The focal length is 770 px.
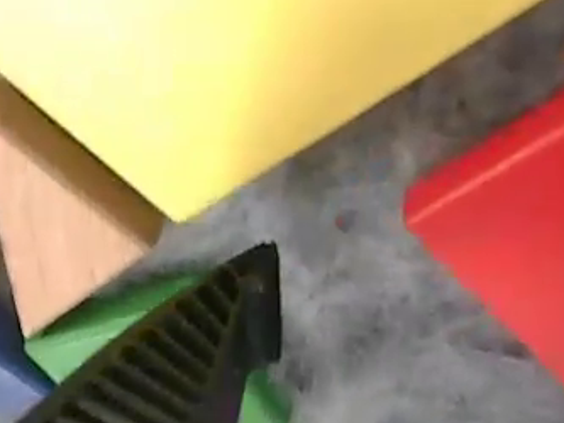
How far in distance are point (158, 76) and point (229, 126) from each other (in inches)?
0.48

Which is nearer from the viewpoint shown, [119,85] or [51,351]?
[119,85]

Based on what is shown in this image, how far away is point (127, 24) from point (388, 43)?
0.113 ft

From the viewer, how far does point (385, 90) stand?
10.2 cm

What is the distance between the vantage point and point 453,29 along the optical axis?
9.5 cm

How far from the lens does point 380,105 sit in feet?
0.356

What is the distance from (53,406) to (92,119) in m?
0.040

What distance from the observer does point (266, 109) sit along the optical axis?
0.350 ft

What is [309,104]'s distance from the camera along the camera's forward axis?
105mm

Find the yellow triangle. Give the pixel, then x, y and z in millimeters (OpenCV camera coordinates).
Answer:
(190,32), at (-12, -24, 100)

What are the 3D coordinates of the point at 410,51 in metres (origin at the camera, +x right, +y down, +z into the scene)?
(0.017, -0.021, 0.098)

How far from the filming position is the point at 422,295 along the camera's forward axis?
0.426 feet

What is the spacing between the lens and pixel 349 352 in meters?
0.141

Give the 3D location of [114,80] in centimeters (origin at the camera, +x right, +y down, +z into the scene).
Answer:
(-2.3, -1.8, 10.7)

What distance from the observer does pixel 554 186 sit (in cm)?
10.6

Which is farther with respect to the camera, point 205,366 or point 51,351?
point 51,351

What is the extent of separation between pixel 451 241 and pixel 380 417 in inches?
2.01
